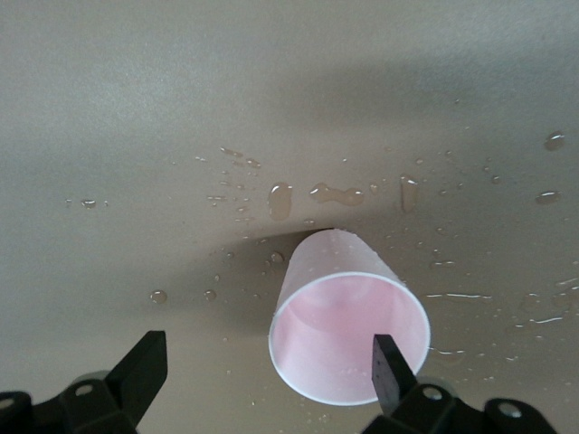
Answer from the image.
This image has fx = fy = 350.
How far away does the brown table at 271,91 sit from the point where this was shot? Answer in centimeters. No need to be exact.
The brown table at 271,91 sits about 21 centimeters away.
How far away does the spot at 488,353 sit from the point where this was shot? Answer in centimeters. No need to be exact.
The spot at 488,353 sits about 27 centimeters away.
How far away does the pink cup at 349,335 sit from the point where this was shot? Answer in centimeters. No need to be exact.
The pink cup at 349,335 sits about 22 centimeters away.
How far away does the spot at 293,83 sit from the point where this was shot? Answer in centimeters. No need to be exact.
The spot at 293,83 sits about 20 centimeters away.
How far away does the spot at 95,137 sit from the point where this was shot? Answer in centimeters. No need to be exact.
The spot at 95,137 sits about 21 centimeters away.
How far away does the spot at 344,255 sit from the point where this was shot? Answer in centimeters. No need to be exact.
The spot at 344,255 sits about 18 centimeters away.
